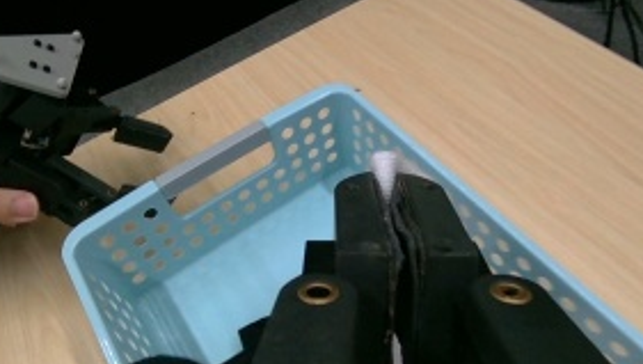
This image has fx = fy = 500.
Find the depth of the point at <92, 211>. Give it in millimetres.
I'd say 327 millimetres.

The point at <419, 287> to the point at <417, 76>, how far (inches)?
About 16.3 inches apart.

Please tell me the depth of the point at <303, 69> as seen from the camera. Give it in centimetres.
The depth is 49.4 centimetres.

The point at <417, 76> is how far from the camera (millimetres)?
About 469 millimetres.

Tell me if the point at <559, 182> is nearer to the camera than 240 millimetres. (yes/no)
no

